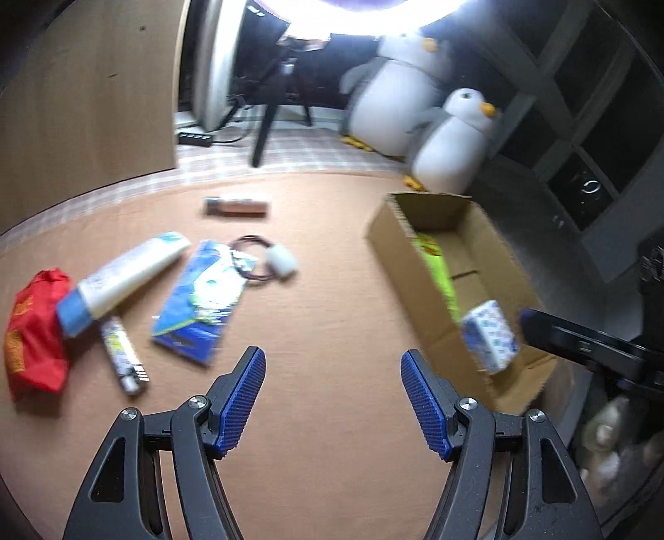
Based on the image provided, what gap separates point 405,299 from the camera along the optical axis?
0.26m

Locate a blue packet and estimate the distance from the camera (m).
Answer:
(203, 300), 0.200 m

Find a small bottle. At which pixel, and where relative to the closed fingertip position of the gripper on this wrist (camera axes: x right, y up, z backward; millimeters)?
(237, 205), offset (-104, 118, -123)

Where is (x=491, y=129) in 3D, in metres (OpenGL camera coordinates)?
(0.243, 0.237, -0.285)

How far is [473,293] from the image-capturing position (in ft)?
1.01

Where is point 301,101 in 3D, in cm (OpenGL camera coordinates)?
(-5.7, 31.7, -36.3)

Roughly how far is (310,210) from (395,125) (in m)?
0.24

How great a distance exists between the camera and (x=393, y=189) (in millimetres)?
379

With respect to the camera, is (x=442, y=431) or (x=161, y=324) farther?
(x=161, y=324)

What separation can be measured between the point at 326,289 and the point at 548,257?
0.65 m

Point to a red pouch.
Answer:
(33, 337)

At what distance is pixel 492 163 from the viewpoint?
734mm

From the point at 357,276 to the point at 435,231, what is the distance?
0.532 ft

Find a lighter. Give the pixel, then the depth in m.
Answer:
(124, 357), 0.147 m

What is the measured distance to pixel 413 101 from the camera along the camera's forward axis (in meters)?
0.33

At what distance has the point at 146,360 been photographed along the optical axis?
16.1 centimetres

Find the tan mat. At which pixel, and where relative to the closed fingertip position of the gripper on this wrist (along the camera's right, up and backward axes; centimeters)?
(332, 291), offset (-0.1, 2.7, -11.9)

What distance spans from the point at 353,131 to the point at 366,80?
106mm

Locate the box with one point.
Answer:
[447, 265]

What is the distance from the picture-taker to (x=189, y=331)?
0.592ft

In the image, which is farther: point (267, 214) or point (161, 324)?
point (267, 214)

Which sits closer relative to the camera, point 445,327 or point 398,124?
point 445,327

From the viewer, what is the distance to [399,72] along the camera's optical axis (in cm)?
30.7
